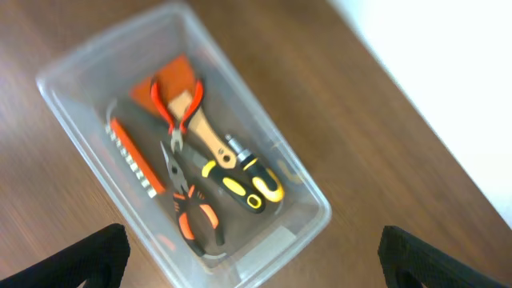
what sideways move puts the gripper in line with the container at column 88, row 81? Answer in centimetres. 24.3 left
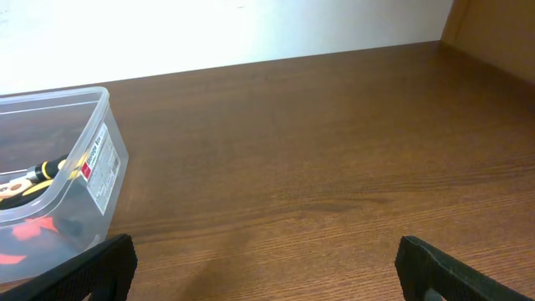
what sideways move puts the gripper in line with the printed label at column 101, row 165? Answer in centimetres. 16.7 left
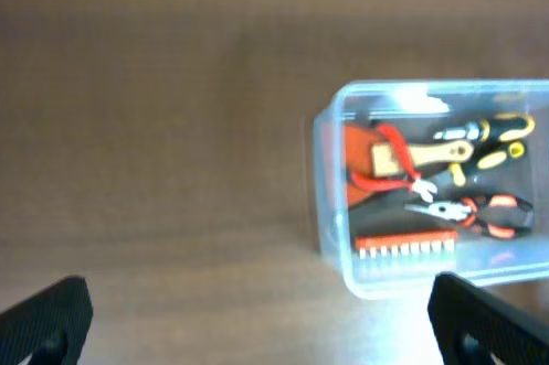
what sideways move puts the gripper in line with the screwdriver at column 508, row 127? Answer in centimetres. 28.8 right
